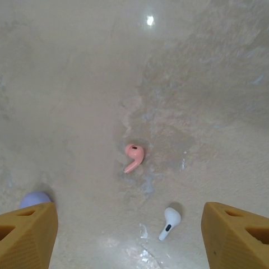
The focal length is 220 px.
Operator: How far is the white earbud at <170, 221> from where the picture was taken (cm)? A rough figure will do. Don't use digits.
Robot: Twenty centimetres
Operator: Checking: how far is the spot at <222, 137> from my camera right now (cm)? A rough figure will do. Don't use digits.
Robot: Twenty centimetres
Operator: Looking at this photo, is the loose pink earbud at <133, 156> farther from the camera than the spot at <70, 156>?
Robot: No
